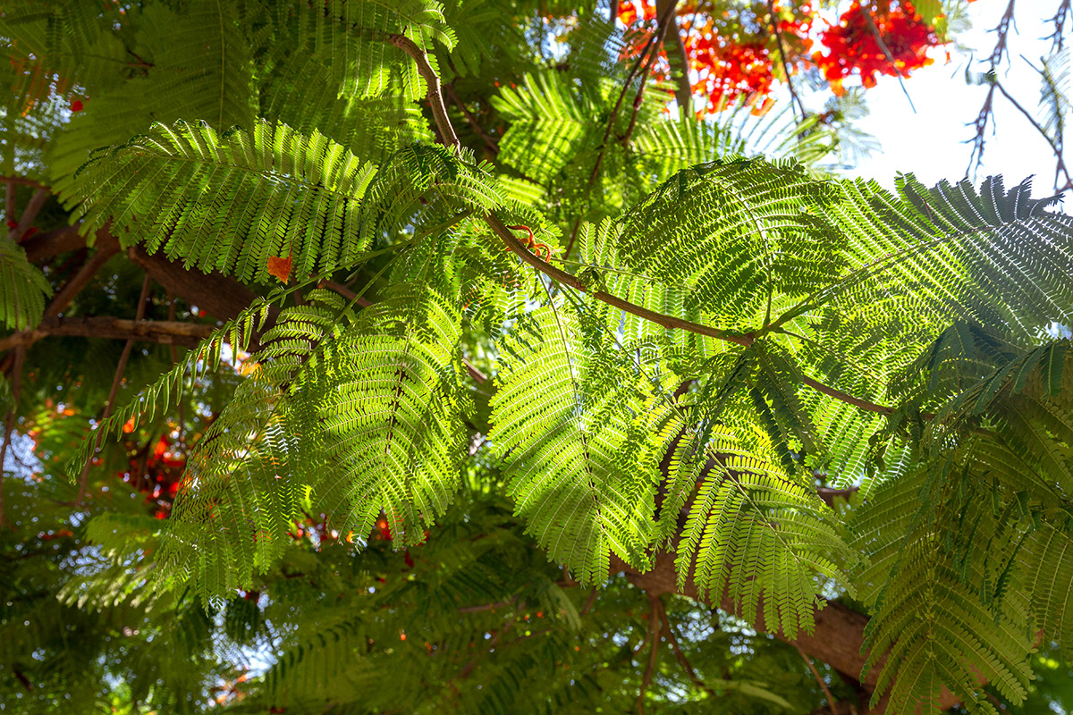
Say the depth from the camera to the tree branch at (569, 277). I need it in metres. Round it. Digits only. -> 0.75
